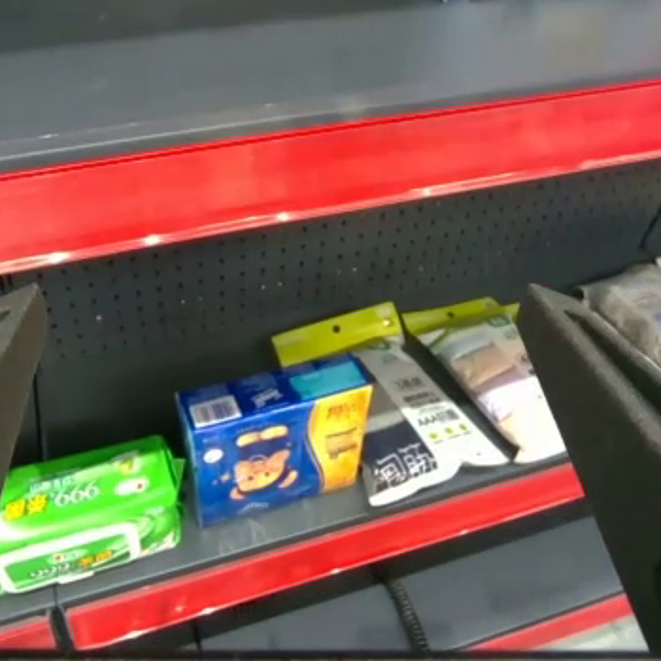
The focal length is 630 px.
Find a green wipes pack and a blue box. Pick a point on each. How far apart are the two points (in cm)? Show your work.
Green wipes pack: at (85, 518), depth ~ 48.5 cm
Blue box: at (274, 423), depth ~ 50.9 cm
Offset in the image plane ~ 16.4 cm
Depth offset = 50.9 - 48.5 = 2.4 cm
Distance = sqrt(offset in the image plane**2 + depth offset**2) = sqrt(16.4**2 + 2.4**2) = 16.6 cm
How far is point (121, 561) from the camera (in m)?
0.541
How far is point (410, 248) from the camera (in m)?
0.722
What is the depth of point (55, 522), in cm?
48.3
